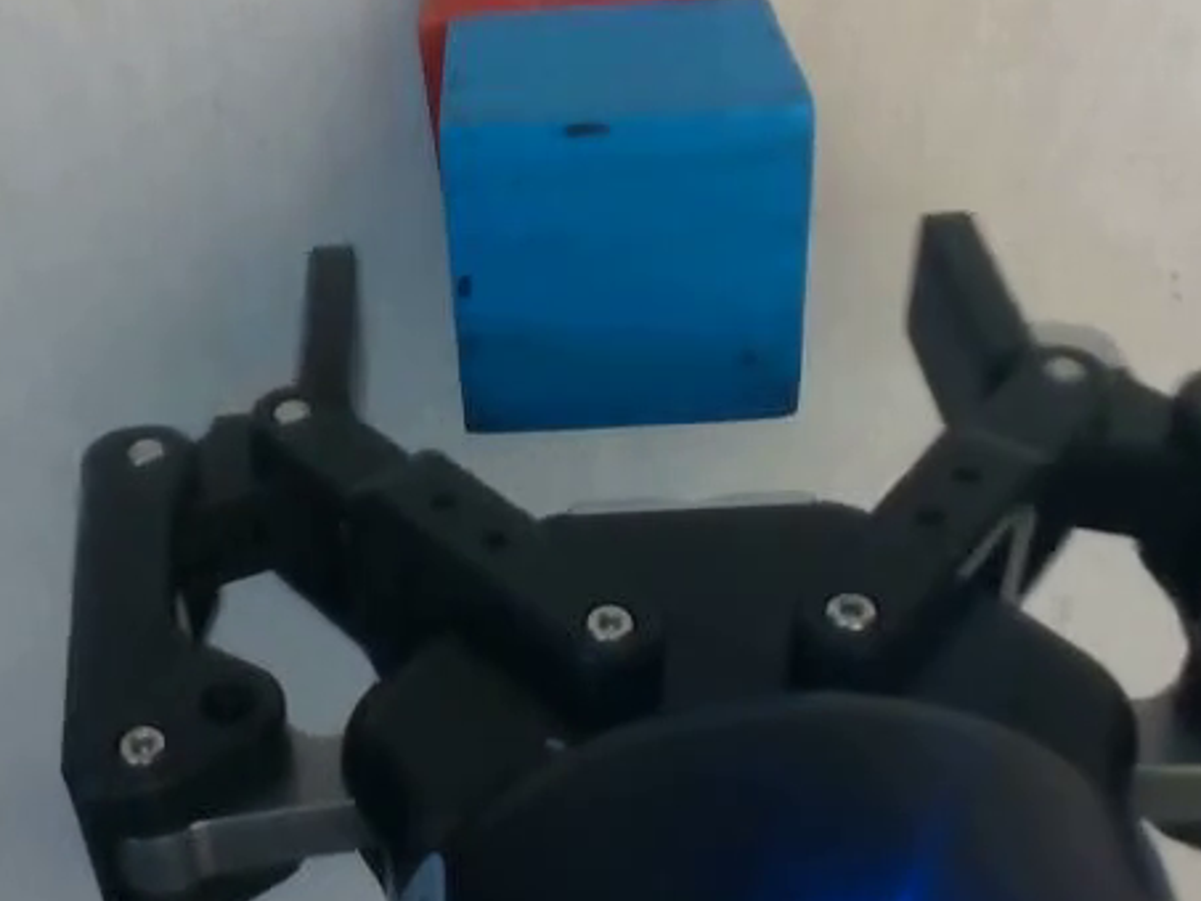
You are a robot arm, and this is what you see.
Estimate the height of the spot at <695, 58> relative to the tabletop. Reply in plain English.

It's 83 millimeters up.

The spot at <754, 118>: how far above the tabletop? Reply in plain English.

Its height is 104 millimeters.

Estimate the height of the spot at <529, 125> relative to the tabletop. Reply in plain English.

Its height is 103 millimeters.

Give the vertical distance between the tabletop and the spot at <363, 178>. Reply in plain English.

Its height is 0 millimeters.

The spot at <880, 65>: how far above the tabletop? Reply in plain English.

It's 0 millimeters up.

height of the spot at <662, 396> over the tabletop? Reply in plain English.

Its height is 103 millimeters.

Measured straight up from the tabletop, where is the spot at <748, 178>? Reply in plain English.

It's 104 millimeters up.

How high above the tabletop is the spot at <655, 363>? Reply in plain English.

It's 103 millimeters up.

